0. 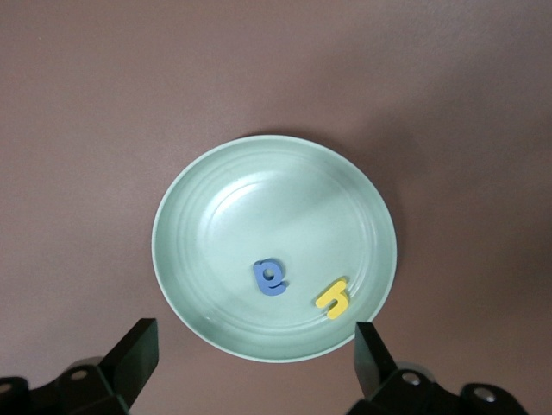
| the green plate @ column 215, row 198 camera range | 11 in. |
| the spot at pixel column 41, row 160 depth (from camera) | 11 in. |
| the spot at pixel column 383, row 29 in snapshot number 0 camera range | 10 in. |
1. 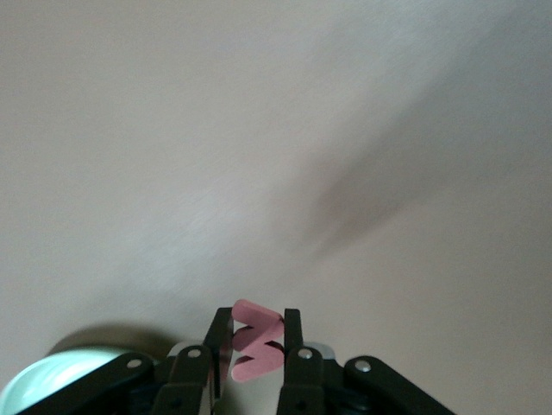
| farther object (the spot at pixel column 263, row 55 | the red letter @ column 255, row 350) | The spot at pixel column 263, row 55. |
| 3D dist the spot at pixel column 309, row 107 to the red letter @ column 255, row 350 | 6 in. |
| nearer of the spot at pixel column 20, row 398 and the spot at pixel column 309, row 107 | The spot at pixel column 309, row 107. |
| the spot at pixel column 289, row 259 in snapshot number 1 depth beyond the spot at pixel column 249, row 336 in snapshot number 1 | 4 in. |
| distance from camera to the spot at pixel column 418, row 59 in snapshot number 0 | 10 in. |
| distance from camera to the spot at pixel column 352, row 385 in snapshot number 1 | 4 in. |
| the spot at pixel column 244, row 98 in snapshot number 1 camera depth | 9 in. |
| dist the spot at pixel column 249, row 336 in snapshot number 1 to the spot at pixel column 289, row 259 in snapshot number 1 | 4 in. |
